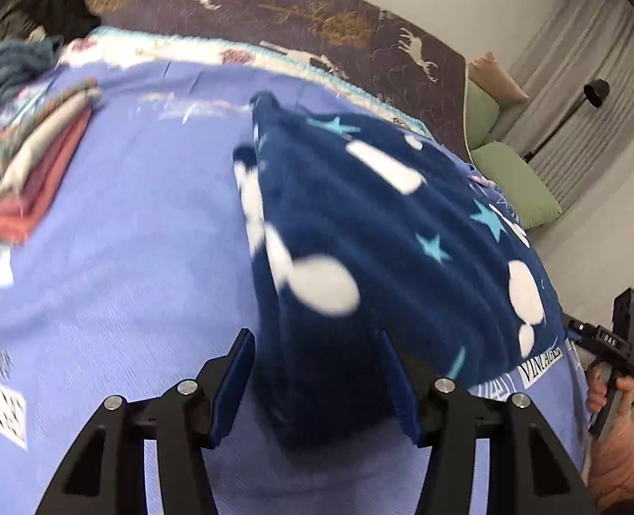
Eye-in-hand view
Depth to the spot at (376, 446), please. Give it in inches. 5.0 in
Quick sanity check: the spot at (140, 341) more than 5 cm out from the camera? yes
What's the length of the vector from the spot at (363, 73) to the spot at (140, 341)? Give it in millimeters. 1074 mm
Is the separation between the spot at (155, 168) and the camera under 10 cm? no
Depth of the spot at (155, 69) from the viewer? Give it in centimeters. 43.7 cm
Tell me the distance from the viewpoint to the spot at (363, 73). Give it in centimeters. 85.0 cm
